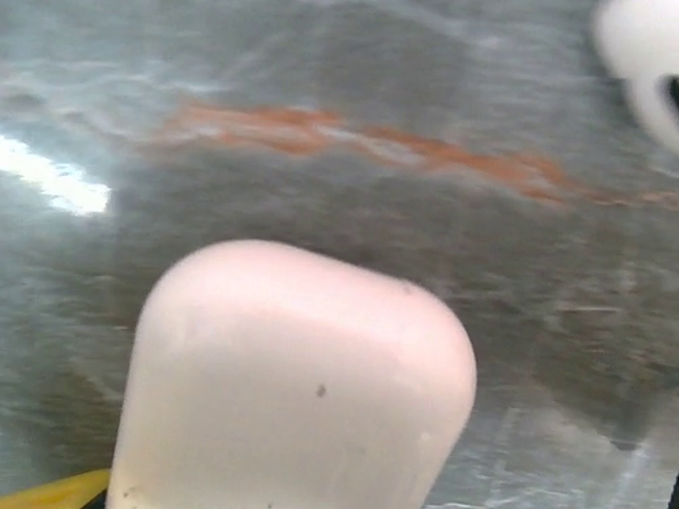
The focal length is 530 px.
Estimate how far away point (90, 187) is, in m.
0.07
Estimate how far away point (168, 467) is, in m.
0.07
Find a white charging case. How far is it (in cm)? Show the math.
Pixel: (287, 427)
Edge pixels: (126, 395), (439, 469)
Span in the image = √((439 - 126)² + (469 - 395)²) = 322 px
Physical span ≈ 4.1 cm
Distance = focal length · physical span / span in the image = 530 · 4.1 / 322 = 6.7 cm
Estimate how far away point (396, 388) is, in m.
0.06
